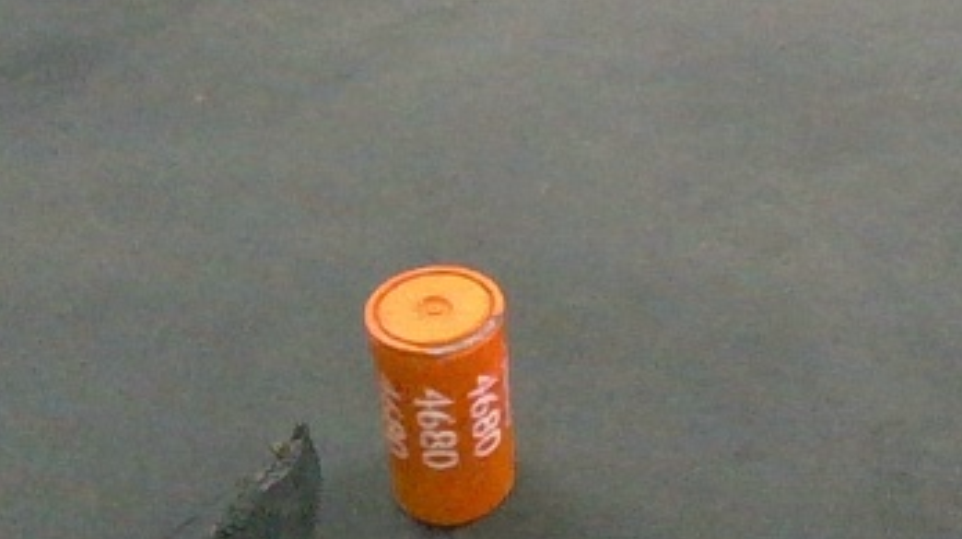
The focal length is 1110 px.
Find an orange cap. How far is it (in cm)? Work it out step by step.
Position in the image: (438, 396)
Edge pixels: (428, 265), (460, 526)
Apparent span = sqrt((460 - 428)**2 + (526 - 265)**2) = 263 px
Real span ~ 9.2 cm
Depth = focal length * real span / apparent span = 1110 * 9.2 / 263 = 38.8 cm
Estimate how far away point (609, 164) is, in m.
0.64
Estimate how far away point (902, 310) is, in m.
0.52
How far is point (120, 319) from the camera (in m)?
0.49
